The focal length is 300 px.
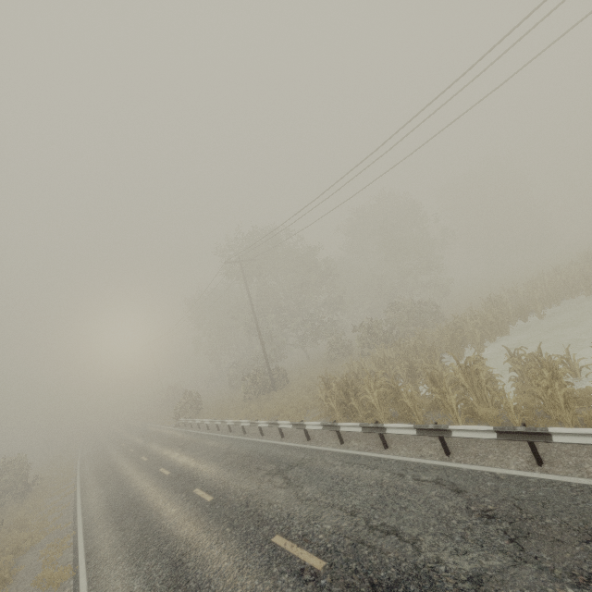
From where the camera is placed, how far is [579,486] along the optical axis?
5223 millimetres

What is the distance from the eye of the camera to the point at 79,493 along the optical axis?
1791 centimetres

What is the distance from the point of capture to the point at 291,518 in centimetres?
731

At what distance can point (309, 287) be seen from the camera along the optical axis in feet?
108

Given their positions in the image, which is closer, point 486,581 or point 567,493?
point 486,581

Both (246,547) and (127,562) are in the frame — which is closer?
(246,547)

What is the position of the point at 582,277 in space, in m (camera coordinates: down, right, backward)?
(-1.22, 18.36, -18.98)

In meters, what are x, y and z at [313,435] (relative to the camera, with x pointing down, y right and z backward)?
(6.04, 0.74, -12.84)

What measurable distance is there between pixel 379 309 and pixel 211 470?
33.9m

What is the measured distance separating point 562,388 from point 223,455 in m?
13.2

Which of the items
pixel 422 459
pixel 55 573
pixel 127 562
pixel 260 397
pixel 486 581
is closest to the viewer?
pixel 486 581

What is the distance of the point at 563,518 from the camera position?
471 cm

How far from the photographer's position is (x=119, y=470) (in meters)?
19.1

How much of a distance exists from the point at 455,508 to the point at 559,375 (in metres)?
4.00

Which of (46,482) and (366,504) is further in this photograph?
(46,482)

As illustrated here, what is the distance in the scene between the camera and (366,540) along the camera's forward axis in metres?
5.74

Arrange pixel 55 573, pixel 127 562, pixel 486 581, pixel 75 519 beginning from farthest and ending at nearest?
pixel 75 519, pixel 55 573, pixel 127 562, pixel 486 581
